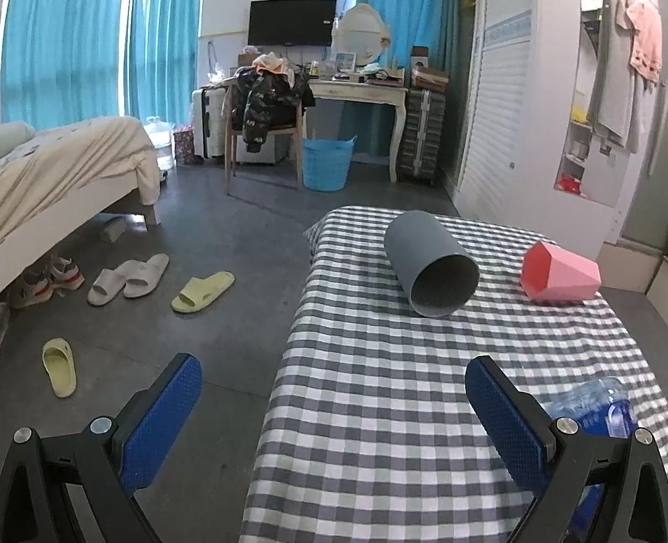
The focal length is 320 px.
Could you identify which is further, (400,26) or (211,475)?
(400,26)

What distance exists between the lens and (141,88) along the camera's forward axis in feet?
8.493

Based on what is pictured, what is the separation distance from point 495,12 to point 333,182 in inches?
58.54

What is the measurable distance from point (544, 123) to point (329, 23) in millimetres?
1976

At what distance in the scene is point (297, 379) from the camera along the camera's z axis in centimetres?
23.0

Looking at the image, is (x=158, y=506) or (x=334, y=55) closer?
(x=158, y=506)

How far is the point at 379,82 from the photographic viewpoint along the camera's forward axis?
1987 millimetres

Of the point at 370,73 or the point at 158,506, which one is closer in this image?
the point at 158,506

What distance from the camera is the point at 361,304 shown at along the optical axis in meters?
0.308

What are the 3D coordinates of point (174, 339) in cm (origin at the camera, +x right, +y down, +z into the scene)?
(-49.5, 21.4, 90.4)

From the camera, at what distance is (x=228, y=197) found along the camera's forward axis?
188.0 centimetres

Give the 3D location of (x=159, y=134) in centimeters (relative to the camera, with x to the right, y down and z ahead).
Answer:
(-145.0, -112.5, 221.8)

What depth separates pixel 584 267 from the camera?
302mm

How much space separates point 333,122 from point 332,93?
0.468 metres

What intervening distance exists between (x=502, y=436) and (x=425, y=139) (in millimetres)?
2357

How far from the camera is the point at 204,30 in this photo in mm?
2191

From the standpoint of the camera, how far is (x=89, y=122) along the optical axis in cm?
106.6

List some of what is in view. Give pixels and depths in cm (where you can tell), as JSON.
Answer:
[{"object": "grey cup", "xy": [436, 269]}, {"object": "bottle", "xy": [591, 404]}, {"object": "checked table", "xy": [387, 432], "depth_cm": 19.7}, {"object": "pink faceted cup", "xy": [558, 274], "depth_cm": 29.6}, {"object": "bed", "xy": [29, 180]}]
